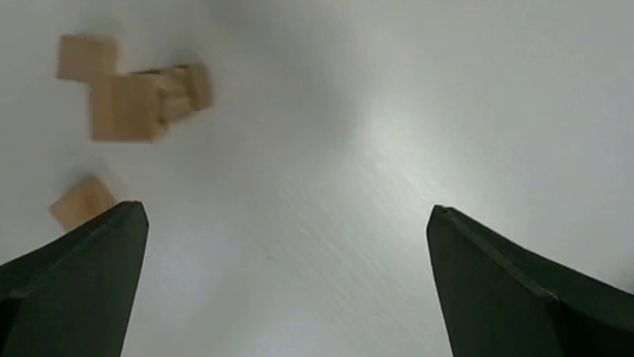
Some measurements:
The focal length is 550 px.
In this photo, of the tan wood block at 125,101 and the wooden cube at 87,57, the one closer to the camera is the tan wood block.
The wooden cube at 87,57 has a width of 3.9 cm.
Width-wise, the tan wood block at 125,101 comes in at 3.2 cm.
